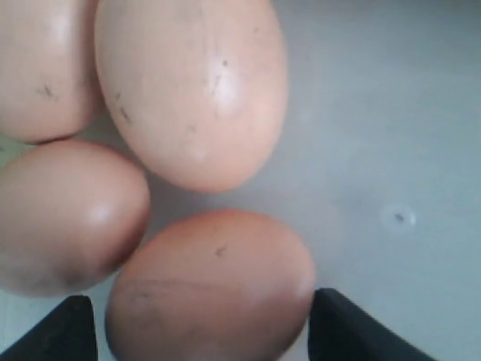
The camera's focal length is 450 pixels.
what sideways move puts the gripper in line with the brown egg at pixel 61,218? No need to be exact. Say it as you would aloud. left: thirty-six millimetres
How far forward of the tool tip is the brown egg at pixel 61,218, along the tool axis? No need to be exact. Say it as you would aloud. five millimetres
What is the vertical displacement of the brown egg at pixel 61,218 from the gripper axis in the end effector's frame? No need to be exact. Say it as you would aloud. up: twenty-nine millimetres
